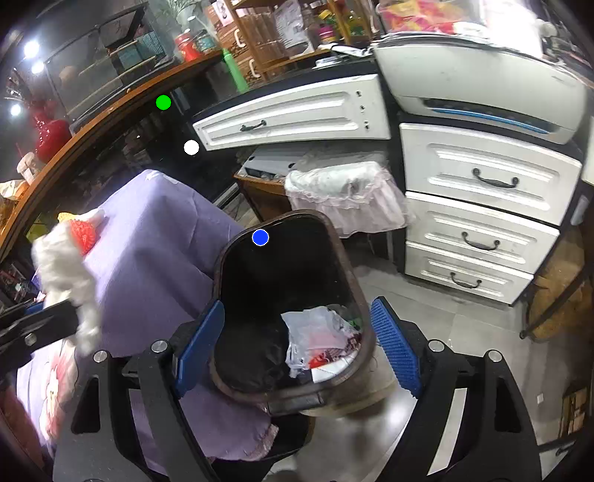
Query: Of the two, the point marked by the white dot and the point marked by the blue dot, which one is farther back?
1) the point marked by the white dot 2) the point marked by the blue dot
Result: 1
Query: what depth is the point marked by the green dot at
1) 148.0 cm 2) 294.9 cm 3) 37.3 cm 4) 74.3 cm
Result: 1
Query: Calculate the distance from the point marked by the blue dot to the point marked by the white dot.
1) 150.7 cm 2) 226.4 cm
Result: 1
